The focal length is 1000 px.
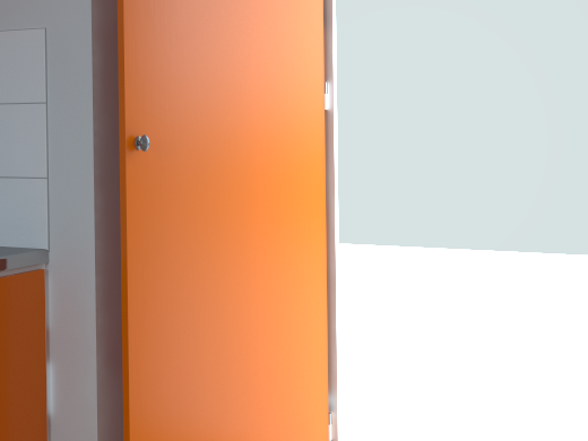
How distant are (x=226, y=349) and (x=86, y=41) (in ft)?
2.96

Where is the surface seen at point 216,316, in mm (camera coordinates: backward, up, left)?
(-2719, -251, 203)

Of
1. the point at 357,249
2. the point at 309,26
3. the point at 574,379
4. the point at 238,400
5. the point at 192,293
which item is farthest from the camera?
the point at 357,249

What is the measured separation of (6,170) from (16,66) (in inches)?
10.5

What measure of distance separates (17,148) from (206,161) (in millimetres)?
472

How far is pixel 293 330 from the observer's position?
3.03 m

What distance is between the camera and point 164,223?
253cm

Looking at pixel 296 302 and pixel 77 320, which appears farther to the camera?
pixel 296 302

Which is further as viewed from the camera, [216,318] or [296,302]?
[296,302]

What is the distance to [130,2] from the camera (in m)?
2.38

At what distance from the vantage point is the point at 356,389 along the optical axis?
334 inches

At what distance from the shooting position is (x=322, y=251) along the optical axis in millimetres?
3140

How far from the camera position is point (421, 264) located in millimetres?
15363

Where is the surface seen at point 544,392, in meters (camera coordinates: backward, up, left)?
(-8.20, -1.40, -2.04)

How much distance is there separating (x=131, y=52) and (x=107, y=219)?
0.42m

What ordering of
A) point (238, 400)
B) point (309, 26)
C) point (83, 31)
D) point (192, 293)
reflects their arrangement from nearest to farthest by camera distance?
point (83, 31) < point (192, 293) < point (238, 400) < point (309, 26)

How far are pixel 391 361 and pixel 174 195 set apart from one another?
7.09 meters

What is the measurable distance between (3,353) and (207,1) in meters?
1.00

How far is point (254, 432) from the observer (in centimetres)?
289

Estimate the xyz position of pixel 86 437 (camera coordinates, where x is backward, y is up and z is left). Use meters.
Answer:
(-2.56, -0.52, 0.50)

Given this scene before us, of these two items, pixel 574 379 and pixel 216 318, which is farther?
pixel 574 379

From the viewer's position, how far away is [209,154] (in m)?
2.66

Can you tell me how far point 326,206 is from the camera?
3172mm
